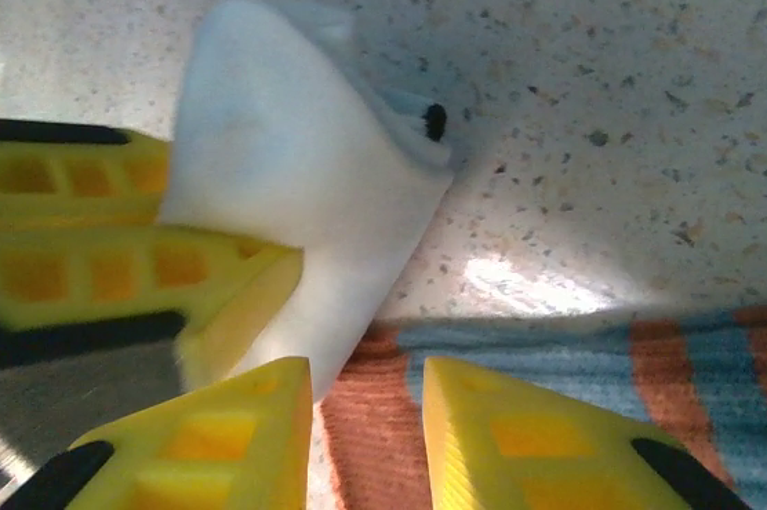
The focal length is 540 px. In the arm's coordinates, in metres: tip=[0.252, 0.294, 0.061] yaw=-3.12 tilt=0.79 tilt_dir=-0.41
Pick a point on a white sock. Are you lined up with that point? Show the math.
White sock: pixel (309, 195)
Where the gripper would land, going straight down: (508, 301)
Error right in the image ~ -0.014 m
Error up in the image ~ 0.031 m
Image right, in the arm's axes = (cos(yaw), sin(yaw)) = (cos(-3.12), sin(-3.12)) = (-1.000, -0.022)
Image up, in the arm's axes = (-sin(yaw), cos(yaw)) = (0.022, -1.000)
Move = error right * image right + error up * image up = -0.014 * (-1.000, -0.022) + 0.031 * (0.022, -1.000) = (0.015, -0.031) m
Goal = tip + move = (0.252, 0.294) + (0.015, -0.031) = (0.267, 0.263) m
Length of the move = sqrt(0.015**2 + (-0.031)**2) = 0.034 m
Lined up (within 0.02 m)? 0.034 >= 0.02, so no
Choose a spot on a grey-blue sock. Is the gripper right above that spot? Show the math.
Grey-blue sock: pixel (578, 352)
Where the gripper would land, going straight down: (508, 301)
Error right in the image ~ 0.021 m
Error up in the image ~ -0.001 m
Image right, in the arm's axes = (cos(yaw), sin(yaw)) = (cos(-3.12), sin(-3.12)) = (-1.000, -0.022)
Image up, in the arm's axes = (-sin(yaw), cos(yaw)) = (0.022, -1.000)
Move = error right * image right + error up * image up = 0.021 * (-1.000, -0.022) + (-0.001) * (0.022, -1.000) = (-0.021, 0.001) m
Goal = tip + move = (0.252, 0.294) + (-0.021, 0.001) = (0.231, 0.295) m
Length of the move = sqrt((-0.021)**2 + 0.001**2) = 0.021 m
Lined up (within 0.02 m)? 0.021 >= 0.02, so no
